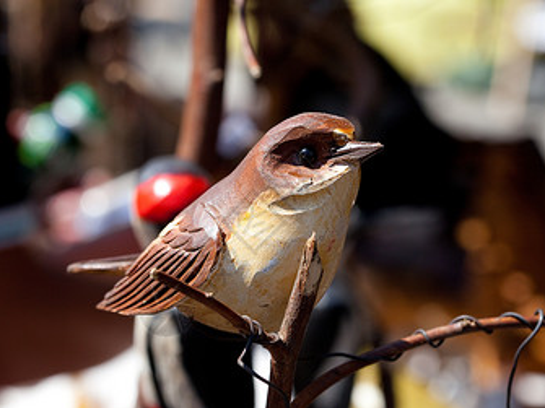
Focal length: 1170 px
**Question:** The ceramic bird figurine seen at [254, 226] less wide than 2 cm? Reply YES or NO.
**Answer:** NO.

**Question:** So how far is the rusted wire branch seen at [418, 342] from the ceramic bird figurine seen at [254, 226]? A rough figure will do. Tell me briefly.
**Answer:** The distance is about 7 cm.

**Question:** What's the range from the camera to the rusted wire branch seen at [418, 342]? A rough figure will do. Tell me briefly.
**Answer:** 38 cm, roughly.

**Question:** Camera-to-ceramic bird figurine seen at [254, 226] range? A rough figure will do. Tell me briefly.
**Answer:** 38 cm, roughly.

